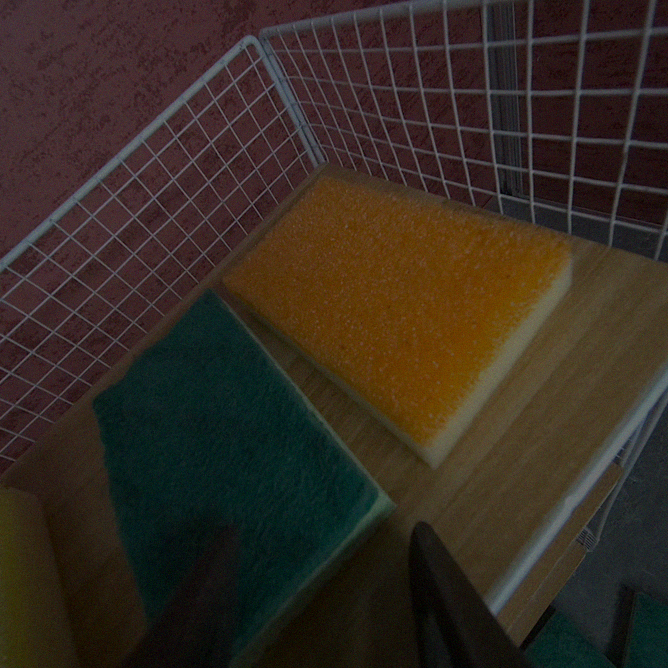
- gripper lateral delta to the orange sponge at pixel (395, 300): right by 1.0 inches
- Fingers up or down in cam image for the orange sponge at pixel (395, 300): up
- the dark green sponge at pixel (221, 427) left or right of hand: left
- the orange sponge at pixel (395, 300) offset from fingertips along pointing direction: 2.0 inches
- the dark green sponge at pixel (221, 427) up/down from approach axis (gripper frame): up by 0.3 inches
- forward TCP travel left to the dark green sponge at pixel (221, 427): 1.3 inches
